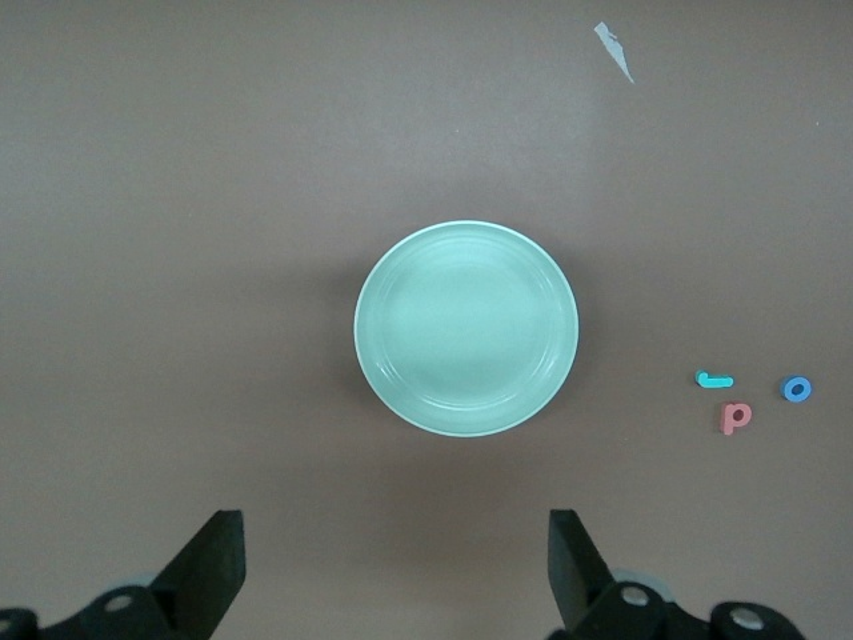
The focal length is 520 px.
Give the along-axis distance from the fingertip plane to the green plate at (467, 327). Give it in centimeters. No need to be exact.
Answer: 32 cm.
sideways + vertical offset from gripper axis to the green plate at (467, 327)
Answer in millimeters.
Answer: Right: 43 mm, up: 33 mm.
